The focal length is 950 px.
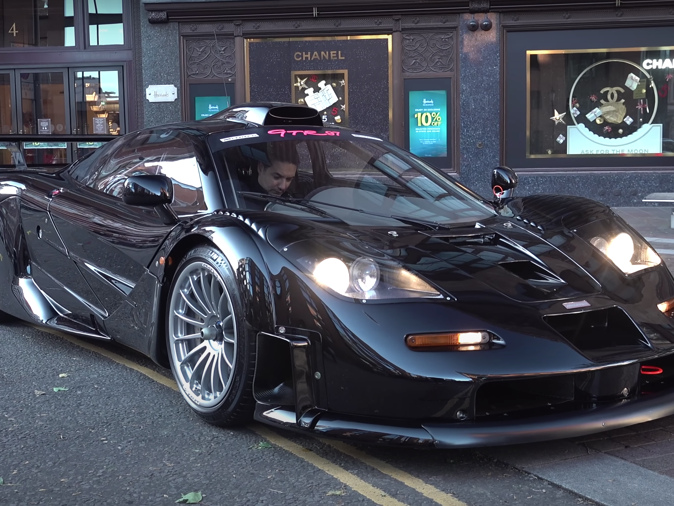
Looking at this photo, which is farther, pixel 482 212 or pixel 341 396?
pixel 482 212

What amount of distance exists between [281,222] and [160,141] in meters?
1.43

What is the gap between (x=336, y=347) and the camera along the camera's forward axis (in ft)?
10.8

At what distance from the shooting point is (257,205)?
4.11 meters

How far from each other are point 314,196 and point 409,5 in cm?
1039

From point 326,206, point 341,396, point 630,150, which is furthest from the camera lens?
point 630,150

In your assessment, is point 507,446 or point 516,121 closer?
point 507,446

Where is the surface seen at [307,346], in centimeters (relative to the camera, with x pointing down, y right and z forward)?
(33, -10, 334)

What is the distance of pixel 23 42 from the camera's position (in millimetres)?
15360

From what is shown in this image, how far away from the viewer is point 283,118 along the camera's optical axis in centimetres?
477

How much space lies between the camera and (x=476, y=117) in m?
14.3

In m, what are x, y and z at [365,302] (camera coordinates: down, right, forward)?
(0.17, 0.10, 3.30)

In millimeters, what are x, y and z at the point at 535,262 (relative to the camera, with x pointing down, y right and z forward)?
(37, 782, 3744)

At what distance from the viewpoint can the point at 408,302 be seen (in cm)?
330

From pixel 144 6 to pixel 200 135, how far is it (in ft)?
34.9

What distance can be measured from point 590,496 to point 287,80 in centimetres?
1208

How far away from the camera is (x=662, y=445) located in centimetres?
351

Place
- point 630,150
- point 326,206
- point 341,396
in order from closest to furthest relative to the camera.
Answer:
1. point 341,396
2. point 326,206
3. point 630,150

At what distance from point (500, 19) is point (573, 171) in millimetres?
2512

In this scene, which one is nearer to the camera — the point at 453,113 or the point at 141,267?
the point at 141,267

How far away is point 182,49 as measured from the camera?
1448 centimetres

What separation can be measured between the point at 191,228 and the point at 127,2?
39.6 ft

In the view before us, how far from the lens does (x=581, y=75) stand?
46.7 ft
